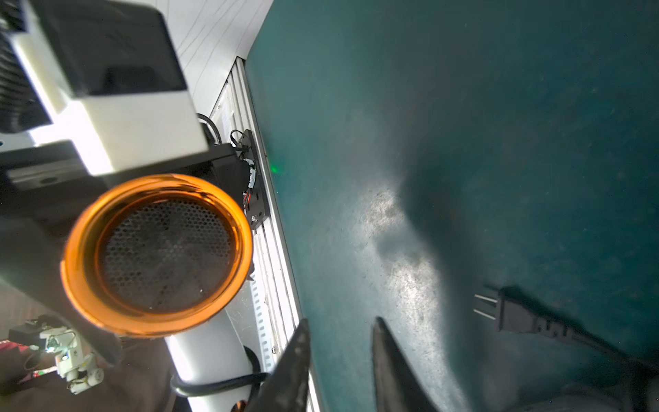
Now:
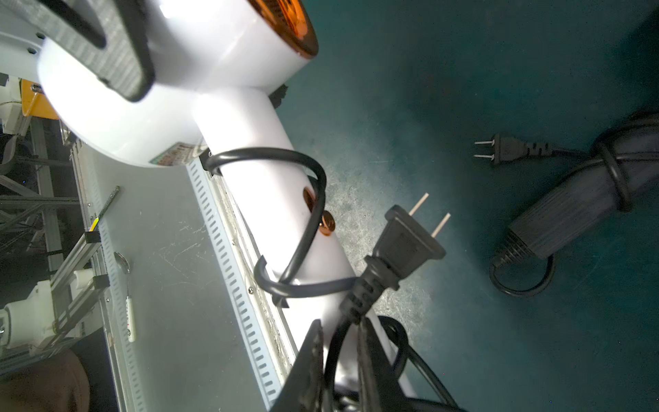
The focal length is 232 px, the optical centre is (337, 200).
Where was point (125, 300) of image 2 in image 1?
hidden
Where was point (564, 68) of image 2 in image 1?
[604, 231]
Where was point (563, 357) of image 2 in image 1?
out of view
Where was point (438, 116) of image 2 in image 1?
[442, 243]
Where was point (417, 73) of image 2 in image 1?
[424, 188]
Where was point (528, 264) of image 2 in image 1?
out of view
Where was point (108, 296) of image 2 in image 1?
hidden
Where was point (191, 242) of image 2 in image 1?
hidden
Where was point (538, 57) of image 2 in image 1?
[568, 207]
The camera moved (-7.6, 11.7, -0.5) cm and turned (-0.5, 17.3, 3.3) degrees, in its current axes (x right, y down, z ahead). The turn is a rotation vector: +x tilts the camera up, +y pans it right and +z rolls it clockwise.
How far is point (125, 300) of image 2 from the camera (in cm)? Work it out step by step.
In image 1: hidden, so can't triangulate
Depth ≈ 54.0 cm
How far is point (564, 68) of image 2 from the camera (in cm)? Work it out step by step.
In image 1: (604, 231)
Lens distortion: small, but non-square pixels can throw off triangulation
Depth ≈ 20.3 cm
